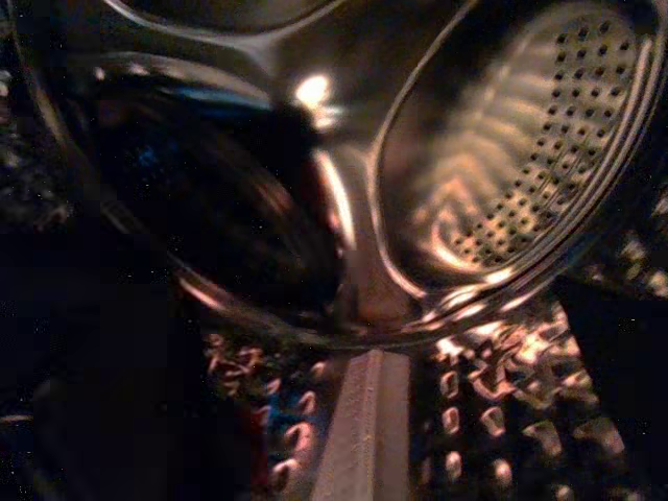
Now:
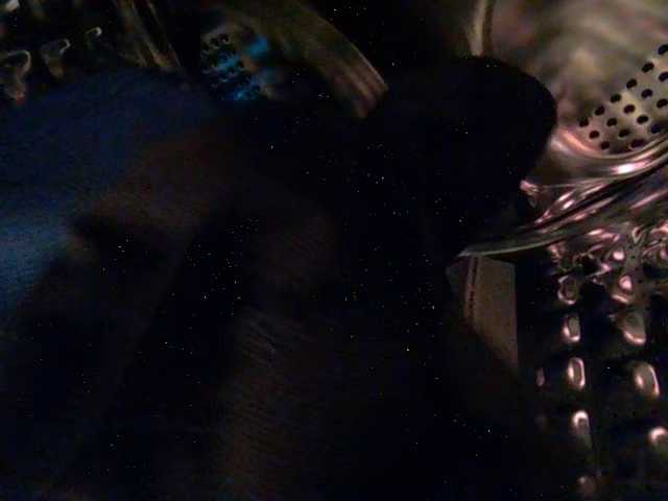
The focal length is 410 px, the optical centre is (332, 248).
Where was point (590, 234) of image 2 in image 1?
[468, 332]
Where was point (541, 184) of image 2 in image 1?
[428, 287]
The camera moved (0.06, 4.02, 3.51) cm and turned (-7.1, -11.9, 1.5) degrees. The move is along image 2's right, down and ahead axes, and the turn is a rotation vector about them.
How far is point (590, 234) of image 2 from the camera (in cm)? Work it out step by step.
In image 1: (468, 332)
Lens distortion: small
With the camera's turn undone = (468, 332) rotated by (7.1, 11.9, -1.5) degrees = (569, 281)
Parallax in y = 281 − 234 = 47 px
Pixels from centre = 281 − 248 = 33 px
Depth = (focal length × move down − pixels from centre × move ahead) ÷ parallax = (410 × 4.02 − 33 × 3.51) ÷ 47 = (1648.2 − 115.83) ÷ 47 = 1532.37 ÷ 47 = 32.6 cm
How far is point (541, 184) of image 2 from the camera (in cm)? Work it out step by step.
In image 1: (428, 287)
Lens distortion: small
With the camera's turn undone = (428, 287) rotated by (7.1, 11.9, -1.5) degrees = (524, 233)
Parallax in y = 233 − 184 = 49 px
Pixels from centre = 233 − 248 = -15 px
Depth = (focal length × move down − pixels from centre × move ahead) ÷ parallax = (410 × 4.02 − (-15) × 3.51) ÷ 49 = (1648.2 − (-52.65)) ÷ 49 = 1700.85 ÷ 49 = 34.7 cm
